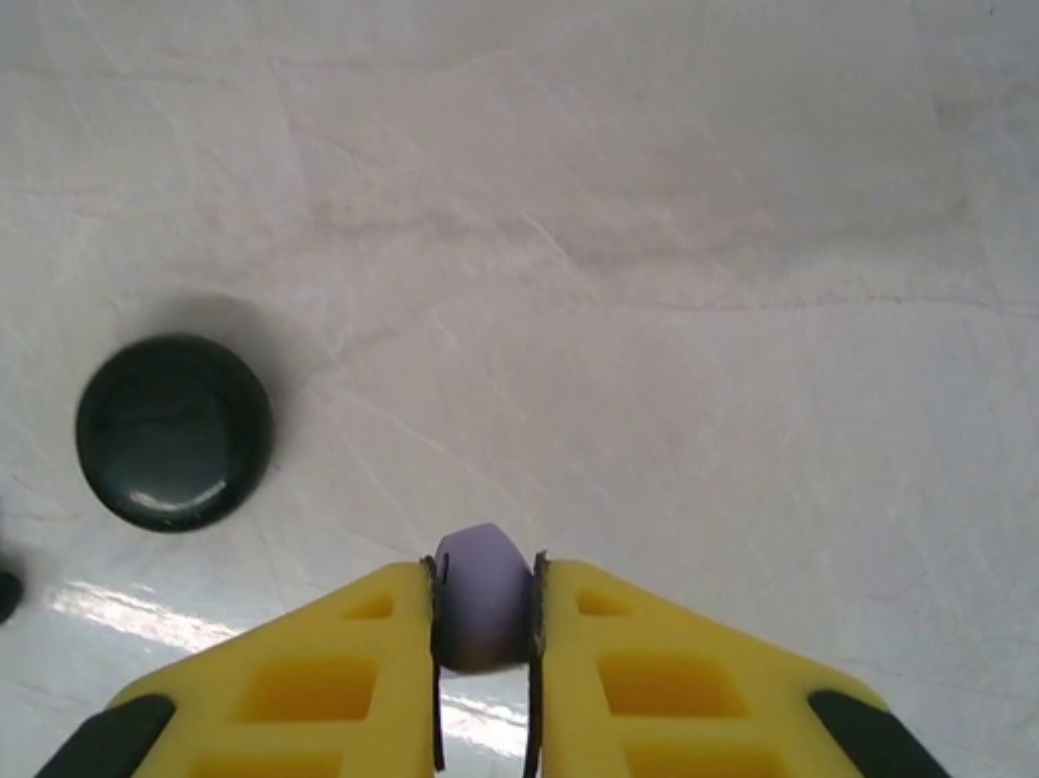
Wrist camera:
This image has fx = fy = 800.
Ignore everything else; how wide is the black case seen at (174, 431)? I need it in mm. 48 millimetres.
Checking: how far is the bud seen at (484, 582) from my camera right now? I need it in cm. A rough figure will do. 9 centimetres.
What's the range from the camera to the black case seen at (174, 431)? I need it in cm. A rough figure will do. 19 centimetres.
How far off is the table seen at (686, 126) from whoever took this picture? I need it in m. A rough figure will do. 0.19 metres.
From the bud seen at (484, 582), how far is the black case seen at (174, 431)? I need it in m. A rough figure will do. 0.13 metres.
